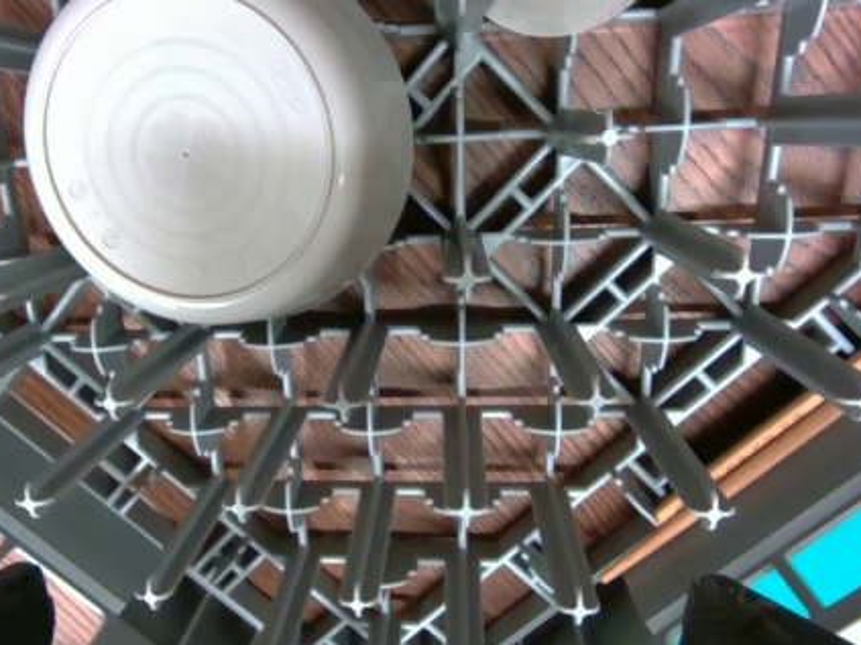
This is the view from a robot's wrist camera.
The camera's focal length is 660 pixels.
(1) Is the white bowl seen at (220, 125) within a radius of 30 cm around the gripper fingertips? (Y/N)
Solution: Y.
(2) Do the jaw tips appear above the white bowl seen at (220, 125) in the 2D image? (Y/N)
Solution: N.
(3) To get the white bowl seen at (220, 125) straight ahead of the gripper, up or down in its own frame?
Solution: Up.
